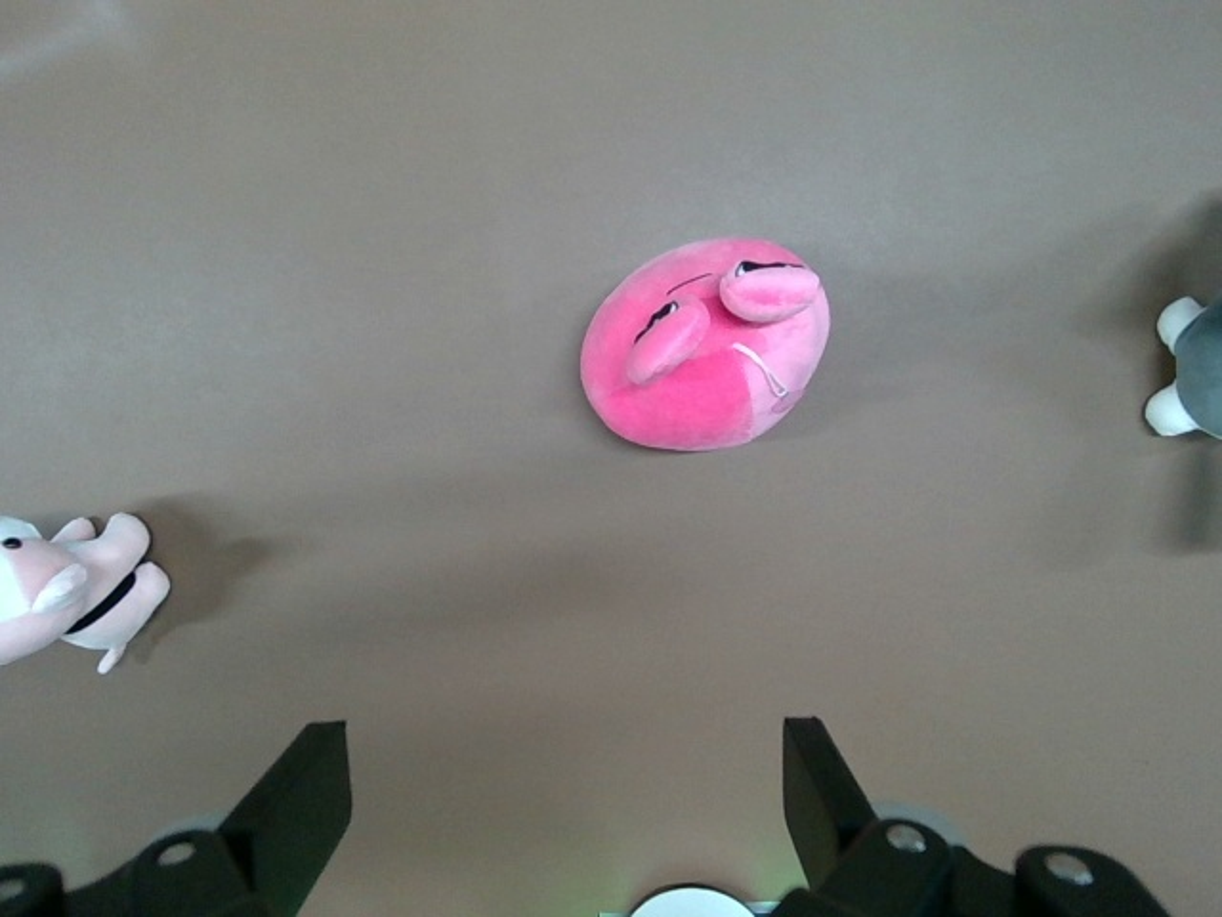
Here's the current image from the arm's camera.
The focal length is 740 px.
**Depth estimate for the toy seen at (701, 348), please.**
48.9 centimetres

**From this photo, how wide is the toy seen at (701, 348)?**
17.9 centimetres

